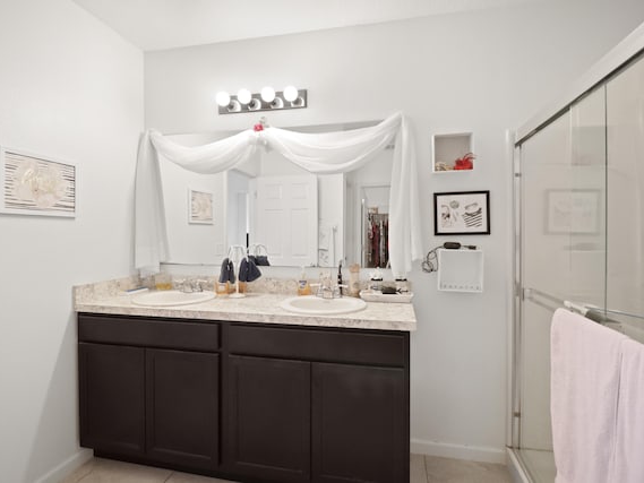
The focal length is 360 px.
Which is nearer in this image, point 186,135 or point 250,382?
point 250,382

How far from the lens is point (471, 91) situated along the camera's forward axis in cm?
210

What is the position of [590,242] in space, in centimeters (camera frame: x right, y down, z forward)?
(94, 0, 128)

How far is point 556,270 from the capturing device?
154 centimetres

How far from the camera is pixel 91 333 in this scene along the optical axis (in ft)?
6.47

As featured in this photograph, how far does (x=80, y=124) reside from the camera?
6.65ft

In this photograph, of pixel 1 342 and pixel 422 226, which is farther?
pixel 422 226

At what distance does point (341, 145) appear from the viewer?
215 centimetres

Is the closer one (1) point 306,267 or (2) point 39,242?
(2) point 39,242

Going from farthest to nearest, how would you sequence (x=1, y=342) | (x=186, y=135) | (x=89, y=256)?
(x=186, y=135) → (x=89, y=256) → (x=1, y=342)

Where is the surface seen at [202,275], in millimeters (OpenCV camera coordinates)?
(-821, 232, 2472)

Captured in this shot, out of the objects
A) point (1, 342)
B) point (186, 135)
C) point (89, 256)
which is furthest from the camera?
point (186, 135)

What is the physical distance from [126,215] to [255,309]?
3.93 ft

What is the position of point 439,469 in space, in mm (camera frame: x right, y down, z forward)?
(649, 1260, 2002)

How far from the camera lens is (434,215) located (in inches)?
84.0

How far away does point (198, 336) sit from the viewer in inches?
71.6

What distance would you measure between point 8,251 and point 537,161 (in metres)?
2.49

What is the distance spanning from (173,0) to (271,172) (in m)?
1.05

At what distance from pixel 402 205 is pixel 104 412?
199cm

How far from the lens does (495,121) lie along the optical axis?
81.4 inches

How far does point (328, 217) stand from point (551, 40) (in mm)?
1577

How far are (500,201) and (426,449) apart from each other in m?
1.51

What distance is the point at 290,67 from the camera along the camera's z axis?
2.31m
